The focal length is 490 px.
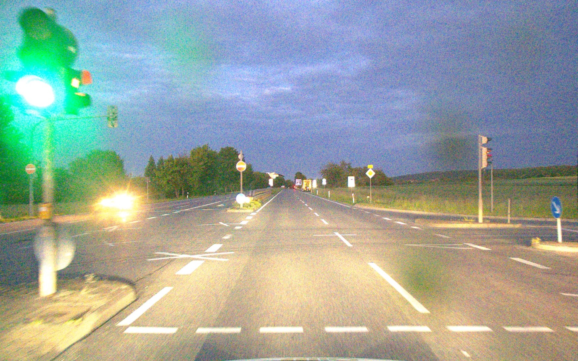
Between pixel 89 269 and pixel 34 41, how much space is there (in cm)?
465

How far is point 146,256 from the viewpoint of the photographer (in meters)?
10.7

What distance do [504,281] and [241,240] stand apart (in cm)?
767

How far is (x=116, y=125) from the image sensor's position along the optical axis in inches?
1225

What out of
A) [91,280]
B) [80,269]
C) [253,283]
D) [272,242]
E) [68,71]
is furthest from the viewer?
[272,242]

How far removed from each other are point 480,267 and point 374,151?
105 feet

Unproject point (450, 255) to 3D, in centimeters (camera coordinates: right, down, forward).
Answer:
(365, 174, 1136)

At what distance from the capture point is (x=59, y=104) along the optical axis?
609cm

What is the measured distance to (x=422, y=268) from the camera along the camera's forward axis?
944 cm

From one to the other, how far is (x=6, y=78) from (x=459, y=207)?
2868 centimetres

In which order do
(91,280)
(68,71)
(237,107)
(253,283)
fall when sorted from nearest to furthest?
(68,71), (91,280), (253,283), (237,107)

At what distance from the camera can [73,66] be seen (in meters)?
6.32

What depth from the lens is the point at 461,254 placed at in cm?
1172

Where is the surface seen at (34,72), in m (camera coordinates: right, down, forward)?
(-2.94, -1.13, 5.52)

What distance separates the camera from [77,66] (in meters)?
6.54

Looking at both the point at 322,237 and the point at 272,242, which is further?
the point at 322,237

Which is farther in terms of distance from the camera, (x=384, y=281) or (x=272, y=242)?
(x=272, y=242)

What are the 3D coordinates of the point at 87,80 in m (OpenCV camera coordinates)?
(-2.62, -1.18, 6.17)

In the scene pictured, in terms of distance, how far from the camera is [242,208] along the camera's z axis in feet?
97.6

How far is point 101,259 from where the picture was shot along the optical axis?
1040 cm

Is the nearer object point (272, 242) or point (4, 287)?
point (4, 287)

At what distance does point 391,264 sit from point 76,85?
6691 mm

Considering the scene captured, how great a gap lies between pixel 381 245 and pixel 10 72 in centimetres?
983
